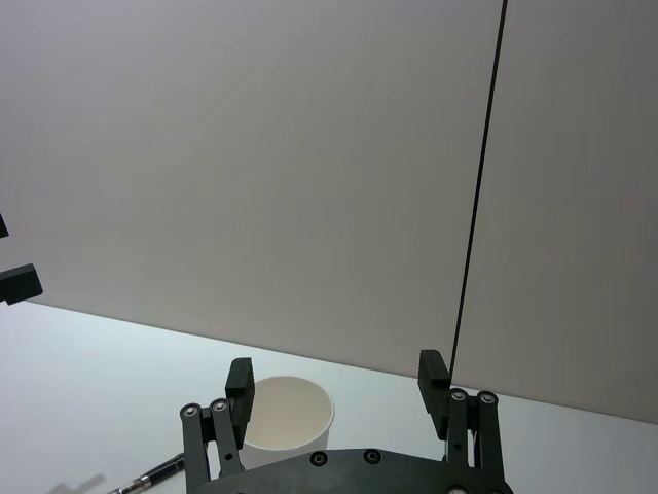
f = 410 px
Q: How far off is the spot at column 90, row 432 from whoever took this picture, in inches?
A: The estimated depth of the spot at column 90, row 432 from the camera is 17.8 in.
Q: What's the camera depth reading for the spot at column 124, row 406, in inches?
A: The estimated depth of the spot at column 124, row 406 from the camera is 19.3 in.
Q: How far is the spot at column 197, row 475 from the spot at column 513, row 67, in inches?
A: Going straight from the spot at column 197, row 475 to the spot at column 513, row 67 covers 17.3 in.
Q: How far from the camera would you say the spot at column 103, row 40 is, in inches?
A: The spot at column 103, row 40 has a depth from the camera of 20.2 in.
